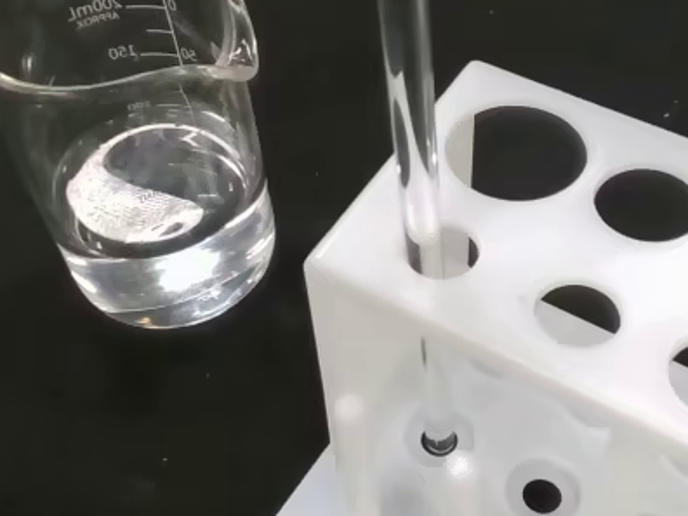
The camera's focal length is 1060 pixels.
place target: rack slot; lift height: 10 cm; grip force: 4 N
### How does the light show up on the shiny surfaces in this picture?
It makes bright white glare and reflections on the glass and the liquid.

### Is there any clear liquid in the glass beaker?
Yes, there is.

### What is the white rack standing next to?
A glass beaker.

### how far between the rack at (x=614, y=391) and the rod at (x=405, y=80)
6.8 cm.

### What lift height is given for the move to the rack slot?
The lift height given is 10 cm.

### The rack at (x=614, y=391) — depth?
19.4 cm.

